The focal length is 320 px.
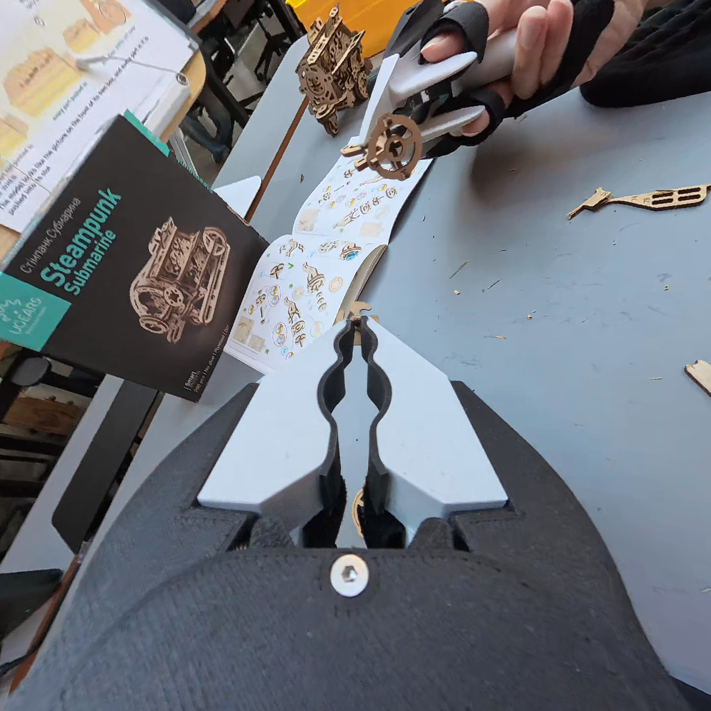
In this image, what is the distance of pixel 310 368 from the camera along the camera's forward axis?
0.102 metres

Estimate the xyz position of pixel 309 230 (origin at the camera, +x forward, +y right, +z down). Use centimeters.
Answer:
(35.6, -5.1, -13.9)

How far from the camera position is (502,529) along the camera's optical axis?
0.196ft

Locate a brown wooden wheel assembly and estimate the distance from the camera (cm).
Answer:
(394,162), 17.1 cm

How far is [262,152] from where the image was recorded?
0.523 m

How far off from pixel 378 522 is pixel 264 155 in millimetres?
551

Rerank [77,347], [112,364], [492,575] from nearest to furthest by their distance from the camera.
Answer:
1. [492,575]
2. [77,347]
3. [112,364]

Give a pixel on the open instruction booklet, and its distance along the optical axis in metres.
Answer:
[308, 282], 0.300 metres

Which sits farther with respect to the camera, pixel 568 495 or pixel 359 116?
pixel 359 116

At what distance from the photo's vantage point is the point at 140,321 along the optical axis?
0.931 feet

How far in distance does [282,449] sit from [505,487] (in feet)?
0.162

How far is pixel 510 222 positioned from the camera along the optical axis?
0.236m

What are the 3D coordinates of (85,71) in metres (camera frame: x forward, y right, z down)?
(0.321, -0.270, -0.284)

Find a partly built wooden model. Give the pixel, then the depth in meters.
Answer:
[334, 70], 0.368 meters

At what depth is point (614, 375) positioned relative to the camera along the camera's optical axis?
0.549ft

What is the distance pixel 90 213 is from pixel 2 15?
0.230m

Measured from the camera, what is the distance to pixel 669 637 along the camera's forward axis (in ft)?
0.410

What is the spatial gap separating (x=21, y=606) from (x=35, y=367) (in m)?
1.021

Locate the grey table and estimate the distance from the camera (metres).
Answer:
(558,382), 0.179 metres

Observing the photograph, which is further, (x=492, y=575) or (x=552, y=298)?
(x=552, y=298)

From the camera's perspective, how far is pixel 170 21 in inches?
14.39
